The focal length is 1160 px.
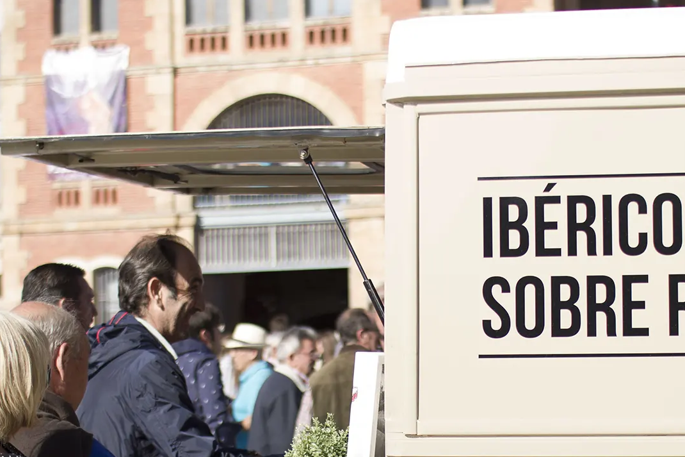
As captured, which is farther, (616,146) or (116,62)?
(116,62)

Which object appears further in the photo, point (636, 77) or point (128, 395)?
point (128, 395)

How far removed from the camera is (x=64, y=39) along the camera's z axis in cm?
2481

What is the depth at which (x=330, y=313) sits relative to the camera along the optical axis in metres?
27.6

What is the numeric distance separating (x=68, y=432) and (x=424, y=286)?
0.95 m

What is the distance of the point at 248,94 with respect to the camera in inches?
935

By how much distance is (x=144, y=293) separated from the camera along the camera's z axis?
3987 millimetres

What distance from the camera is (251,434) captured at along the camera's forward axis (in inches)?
277

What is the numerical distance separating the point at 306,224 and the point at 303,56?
341 cm

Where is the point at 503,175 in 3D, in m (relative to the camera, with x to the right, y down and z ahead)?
(0.42, -0.14, 2.99)

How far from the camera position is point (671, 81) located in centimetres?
295

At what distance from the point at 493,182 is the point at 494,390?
535 mm

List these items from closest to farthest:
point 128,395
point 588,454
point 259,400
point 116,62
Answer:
point 588,454, point 128,395, point 259,400, point 116,62

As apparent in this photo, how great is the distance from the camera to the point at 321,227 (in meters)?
23.8

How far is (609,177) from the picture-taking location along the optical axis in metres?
2.96

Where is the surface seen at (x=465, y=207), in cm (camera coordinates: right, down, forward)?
(32, -5, 300)

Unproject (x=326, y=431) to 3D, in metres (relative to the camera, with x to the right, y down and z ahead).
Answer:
(-0.05, 0.60, 3.43)

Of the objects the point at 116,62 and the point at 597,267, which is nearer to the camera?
the point at 597,267

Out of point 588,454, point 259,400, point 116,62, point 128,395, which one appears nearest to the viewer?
point 588,454

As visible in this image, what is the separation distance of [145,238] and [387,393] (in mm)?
1449

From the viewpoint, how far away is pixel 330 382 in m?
6.48

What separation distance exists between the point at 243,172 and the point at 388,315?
176 cm

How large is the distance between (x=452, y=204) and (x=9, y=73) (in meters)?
23.6
